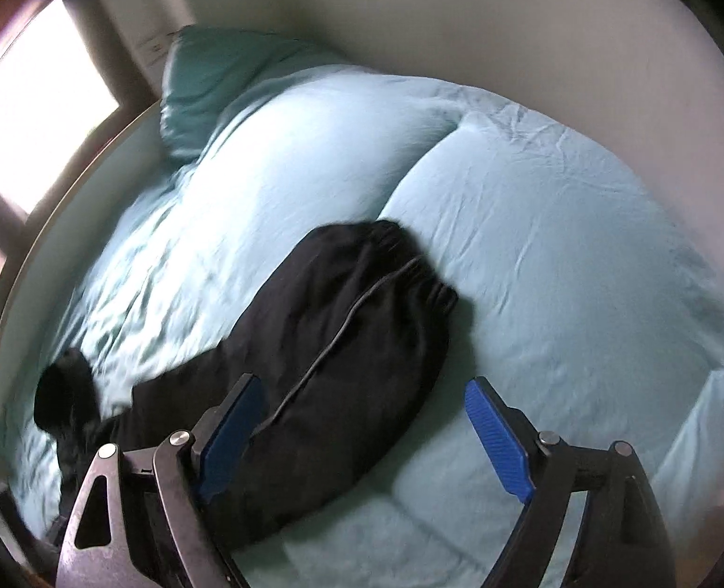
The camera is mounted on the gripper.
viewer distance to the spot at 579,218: 15.8cm
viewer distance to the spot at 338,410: 18.0cm
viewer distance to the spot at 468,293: 17.6cm
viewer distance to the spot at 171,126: 44.1cm
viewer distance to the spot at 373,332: 17.1cm
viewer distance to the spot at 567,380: 14.2cm
